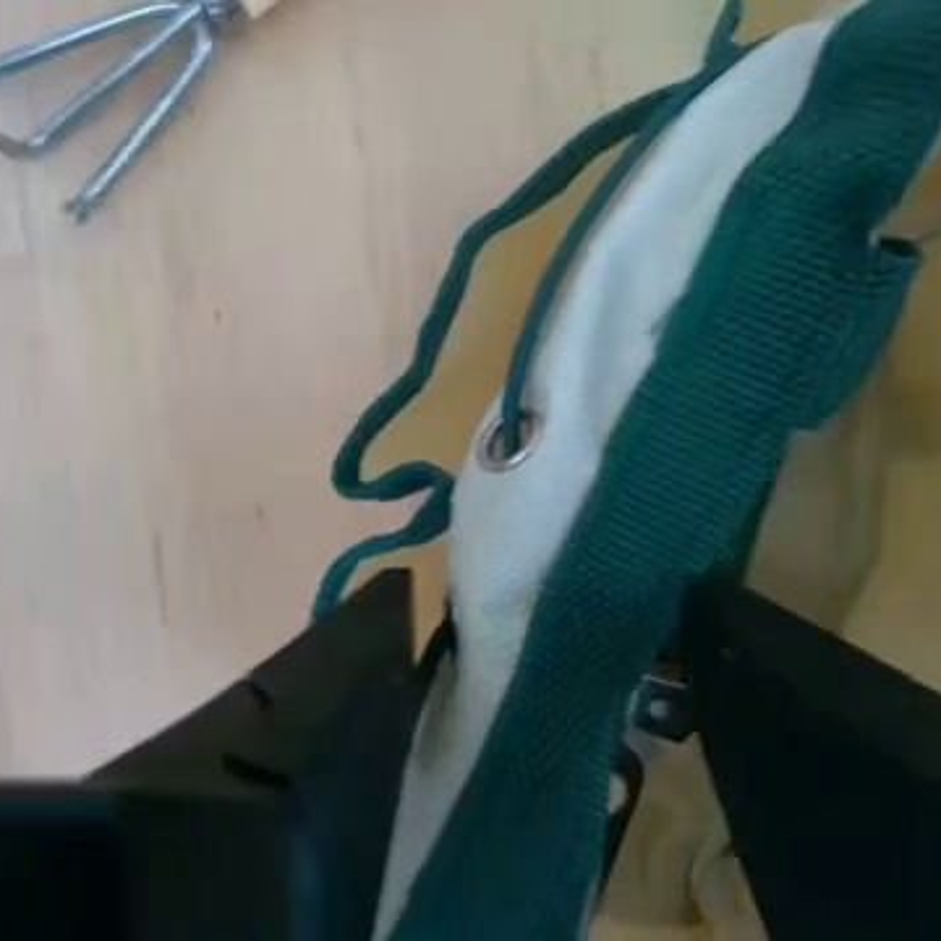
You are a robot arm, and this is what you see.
- If the green drawstring at (398, 479) tows the hand fork at (118, 77) behind it, which way is the pair heading in the image, left or right?
- right
- If the green drawstring at (398, 479) is nudged a bit to the right in the camera view, does the horizontal gap between it and the hand fork at (118, 77) shrink?
- no
- With y measured upward from the image's bottom edge, which of the green drawstring at (398, 479) or the hand fork at (118, 77) comes first when sorting by y ascending?
- the green drawstring
- If a level laser beam moves downward across the image from its top, which of the hand fork at (118, 77) or the green drawstring at (398, 479) does it cross first?
- the hand fork
